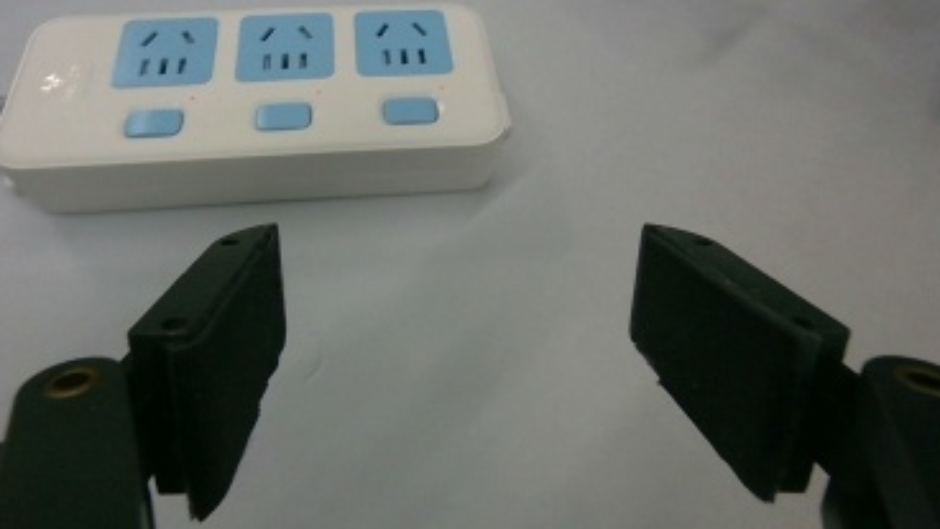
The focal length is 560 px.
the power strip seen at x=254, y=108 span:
16.8 cm
